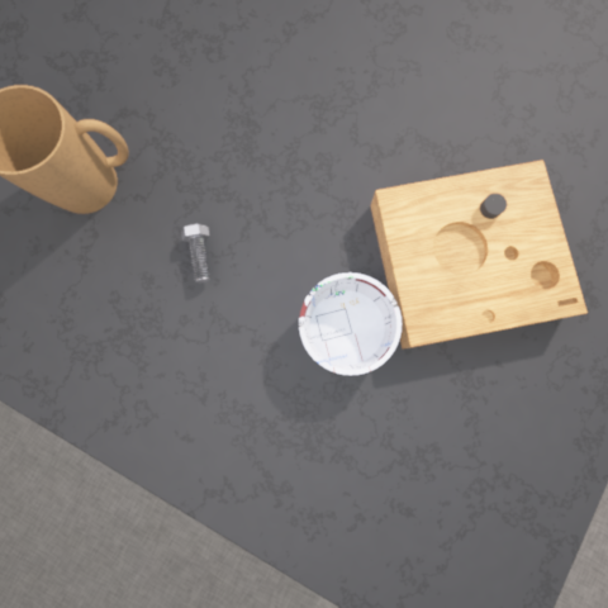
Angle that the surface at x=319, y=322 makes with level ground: 0 deg
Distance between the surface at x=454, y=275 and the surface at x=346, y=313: 11 cm
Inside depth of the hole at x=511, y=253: 1 cm
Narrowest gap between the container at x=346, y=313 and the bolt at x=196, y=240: 11 cm
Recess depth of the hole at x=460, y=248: 1 cm
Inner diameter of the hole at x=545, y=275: 3 cm
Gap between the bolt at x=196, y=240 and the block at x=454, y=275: 18 cm
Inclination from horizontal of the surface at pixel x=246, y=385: 0 deg
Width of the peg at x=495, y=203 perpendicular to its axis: 2 cm
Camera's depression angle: 81 deg
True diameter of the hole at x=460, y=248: 5 cm
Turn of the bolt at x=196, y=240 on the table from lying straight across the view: 79 deg
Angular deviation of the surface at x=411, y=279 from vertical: 90 deg
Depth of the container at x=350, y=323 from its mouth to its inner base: 4 cm
